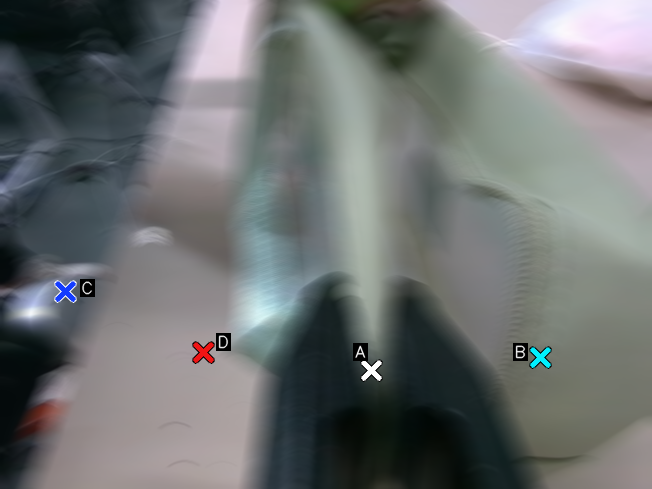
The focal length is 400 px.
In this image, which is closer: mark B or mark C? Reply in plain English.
Out of mark B and mark C, closest to the camera is mark B.

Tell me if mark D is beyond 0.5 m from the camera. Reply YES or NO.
NO

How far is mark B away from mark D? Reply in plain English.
From mark B to mark D it is 0.191 m.

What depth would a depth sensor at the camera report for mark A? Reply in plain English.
From the lens, mark A is about 0.067 m away.

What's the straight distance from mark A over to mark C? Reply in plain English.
In the real scene, mark A and mark C are separated by 0.387 m, point to point.

